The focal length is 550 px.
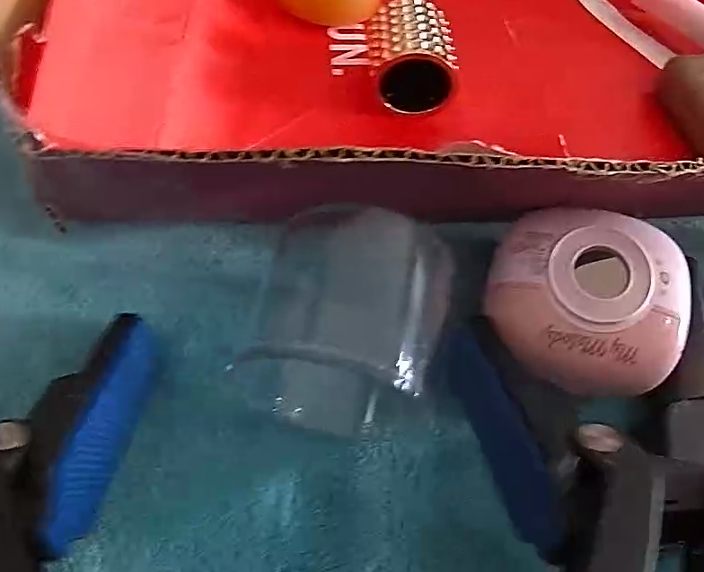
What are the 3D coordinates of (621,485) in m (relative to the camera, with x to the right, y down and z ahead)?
(0.040, 0.031, 0.071)

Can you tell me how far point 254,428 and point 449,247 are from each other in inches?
2.64

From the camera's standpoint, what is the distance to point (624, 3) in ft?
0.70

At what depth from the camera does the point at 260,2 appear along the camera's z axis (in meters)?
0.18

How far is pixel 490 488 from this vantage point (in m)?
0.12

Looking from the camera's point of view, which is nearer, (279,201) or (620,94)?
(279,201)

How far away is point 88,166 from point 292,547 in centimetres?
8.8

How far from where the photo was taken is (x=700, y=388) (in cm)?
11.4

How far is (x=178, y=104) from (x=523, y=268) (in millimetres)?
96

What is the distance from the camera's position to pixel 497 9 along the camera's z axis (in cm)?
19.1

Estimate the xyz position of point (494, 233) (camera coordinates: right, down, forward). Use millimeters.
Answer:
(38, -13, 146)

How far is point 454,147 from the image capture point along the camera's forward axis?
15.6 centimetres

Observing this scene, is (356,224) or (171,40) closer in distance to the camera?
(356,224)

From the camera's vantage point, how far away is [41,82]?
0.10 meters

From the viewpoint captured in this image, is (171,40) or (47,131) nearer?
(47,131)

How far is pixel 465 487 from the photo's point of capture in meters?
0.12

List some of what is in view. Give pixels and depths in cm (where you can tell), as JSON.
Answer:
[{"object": "clear glass jar", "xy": [350, 320]}, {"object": "gold studded cylinder", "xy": [418, 59], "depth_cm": 14.3}, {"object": "cardboard tray", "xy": [485, 185], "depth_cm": 11.3}]

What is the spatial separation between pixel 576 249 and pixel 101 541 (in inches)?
4.74
